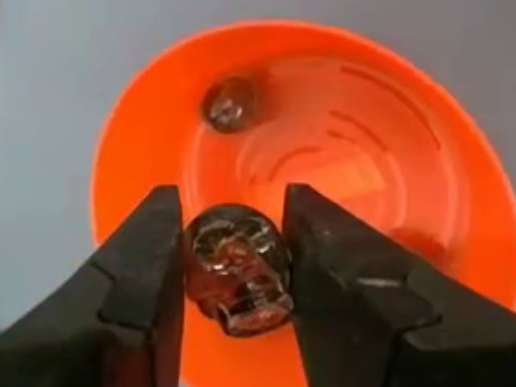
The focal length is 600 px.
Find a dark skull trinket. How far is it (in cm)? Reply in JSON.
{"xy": [234, 268], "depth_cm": 9.5}
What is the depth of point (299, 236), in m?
0.091
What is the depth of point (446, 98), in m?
0.133
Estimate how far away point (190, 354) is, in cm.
18.6
